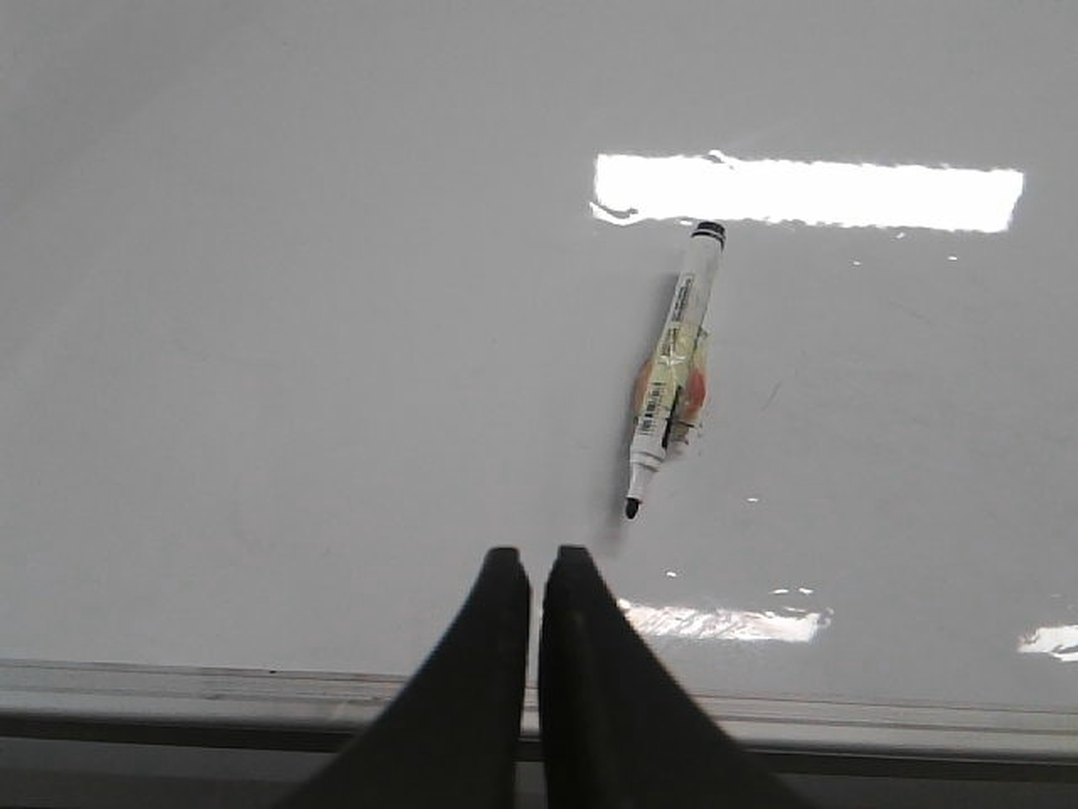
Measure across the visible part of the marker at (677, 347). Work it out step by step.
True size: about 13.3 cm
Opposite edges: (627, 516), (715, 223)
Size in the image = sqrt((715 - 627)^2 + (516 - 223)^2) = 306 px
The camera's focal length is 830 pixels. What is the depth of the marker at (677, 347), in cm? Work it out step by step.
Depth = focal length * true size / size in the image = 830 * 13.3 / 306 = 36.1 cm
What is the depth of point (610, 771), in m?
0.066
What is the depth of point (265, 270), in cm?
37.8
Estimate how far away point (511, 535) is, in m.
0.343
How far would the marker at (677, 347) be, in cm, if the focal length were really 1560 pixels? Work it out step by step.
Depth = focal length * true size / size in the image = 1560 * 13.3 / 306 = 67.8 cm
